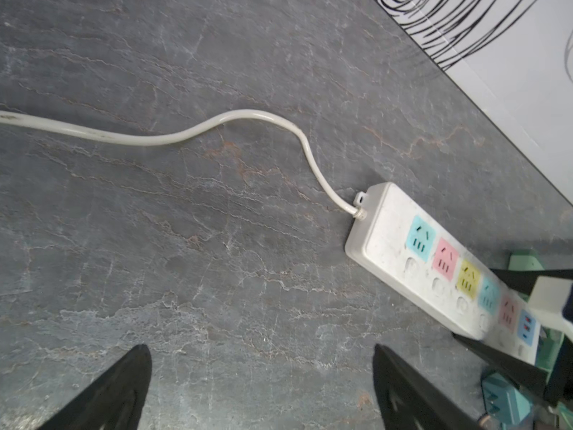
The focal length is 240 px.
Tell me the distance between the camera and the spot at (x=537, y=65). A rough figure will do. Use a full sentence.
The distance between the lens and the spot at (x=537, y=65) is 0.40m.

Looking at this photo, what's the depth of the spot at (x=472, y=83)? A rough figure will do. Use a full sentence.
The estimated depth of the spot at (x=472, y=83) from the camera is 0.44m.

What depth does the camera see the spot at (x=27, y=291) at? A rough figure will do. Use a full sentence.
The depth of the spot at (x=27, y=291) is 0.13m.

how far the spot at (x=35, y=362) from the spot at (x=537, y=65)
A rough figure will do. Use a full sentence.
The spot at (x=35, y=362) and the spot at (x=537, y=65) sit about 0.66m from each other.

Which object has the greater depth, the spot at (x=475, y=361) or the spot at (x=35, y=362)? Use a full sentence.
Of the pair the spot at (x=475, y=361) and the spot at (x=35, y=362), the one farther out is the spot at (x=475, y=361).

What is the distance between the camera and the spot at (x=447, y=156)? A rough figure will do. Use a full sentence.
The estimated depth of the spot at (x=447, y=156) from the camera is 0.37m.

